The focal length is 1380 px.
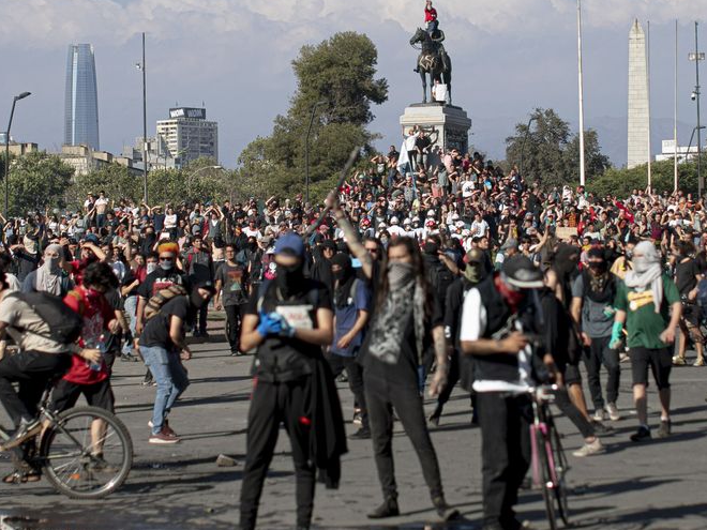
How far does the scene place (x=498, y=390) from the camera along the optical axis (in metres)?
7.78

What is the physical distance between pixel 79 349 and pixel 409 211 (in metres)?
28.7

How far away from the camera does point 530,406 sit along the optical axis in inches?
311

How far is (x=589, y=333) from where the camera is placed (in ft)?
41.2

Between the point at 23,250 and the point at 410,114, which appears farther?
the point at 410,114

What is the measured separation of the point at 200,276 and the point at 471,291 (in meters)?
14.7

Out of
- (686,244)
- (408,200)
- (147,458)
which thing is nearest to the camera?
(147,458)

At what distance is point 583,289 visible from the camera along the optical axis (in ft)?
41.1

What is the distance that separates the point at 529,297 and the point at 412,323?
1203 mm

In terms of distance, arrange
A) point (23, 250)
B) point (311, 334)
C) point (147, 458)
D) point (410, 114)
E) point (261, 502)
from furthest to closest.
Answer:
point (410, 114), point (23, 250), point (147, 458), point (261, 502), point (311, 334)

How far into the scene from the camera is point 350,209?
39896mm

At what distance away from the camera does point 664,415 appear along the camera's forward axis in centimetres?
1183

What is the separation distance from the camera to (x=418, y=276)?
902 centimetres

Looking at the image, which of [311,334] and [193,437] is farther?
[193,437]

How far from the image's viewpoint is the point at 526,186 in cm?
4887

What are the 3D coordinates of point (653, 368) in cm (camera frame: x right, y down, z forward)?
(256, 88, 1174)

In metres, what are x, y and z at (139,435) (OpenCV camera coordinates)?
(-1.97, 1.57, 12.78)

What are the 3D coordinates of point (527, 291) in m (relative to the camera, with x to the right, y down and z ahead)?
(1.01, 0.15, 7.97)

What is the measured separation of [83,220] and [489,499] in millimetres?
28115

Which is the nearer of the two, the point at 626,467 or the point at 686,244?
the point at 626,467

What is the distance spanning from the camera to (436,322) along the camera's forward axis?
9.30m

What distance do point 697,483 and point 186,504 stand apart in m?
3.52

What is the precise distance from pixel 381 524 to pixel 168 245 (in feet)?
18.3
